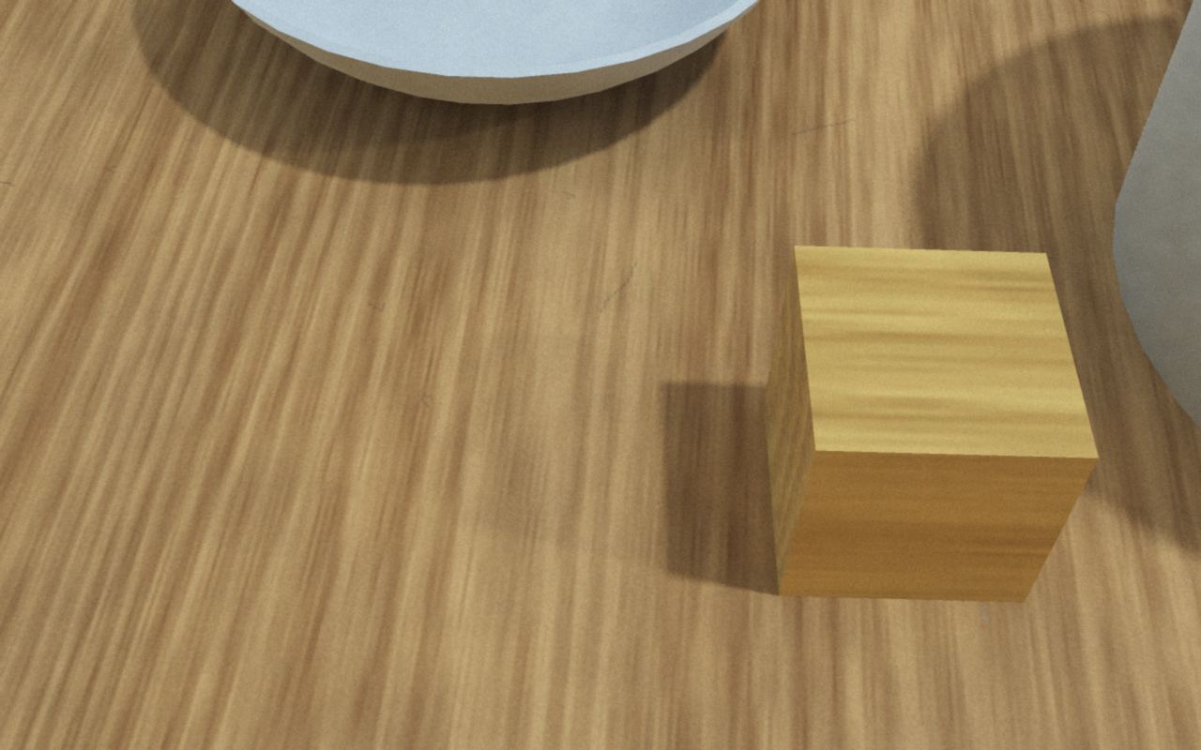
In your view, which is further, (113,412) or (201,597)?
(113,412)

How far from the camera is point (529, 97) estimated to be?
0.307 meters

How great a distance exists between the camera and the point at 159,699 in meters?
0.241

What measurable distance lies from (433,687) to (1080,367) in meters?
0.147

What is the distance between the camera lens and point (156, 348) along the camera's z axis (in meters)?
0.289

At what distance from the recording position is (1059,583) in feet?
0.856

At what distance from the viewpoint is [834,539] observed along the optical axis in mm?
243

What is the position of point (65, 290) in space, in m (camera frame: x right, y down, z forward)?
(-0.111, -0.018, 0.298)

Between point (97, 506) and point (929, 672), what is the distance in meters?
0.153

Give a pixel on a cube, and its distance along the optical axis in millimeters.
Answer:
[921,425], 227 millimeters

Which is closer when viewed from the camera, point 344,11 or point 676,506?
point 676,506

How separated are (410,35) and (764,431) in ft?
0.458

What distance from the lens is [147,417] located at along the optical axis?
10.94 inches

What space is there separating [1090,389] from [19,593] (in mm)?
208

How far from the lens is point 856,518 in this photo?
0.238 m

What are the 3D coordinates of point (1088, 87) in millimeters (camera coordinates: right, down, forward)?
(119, -70, 350)

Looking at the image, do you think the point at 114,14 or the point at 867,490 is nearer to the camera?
the point at 867,490

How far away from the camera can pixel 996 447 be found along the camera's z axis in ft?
0.736
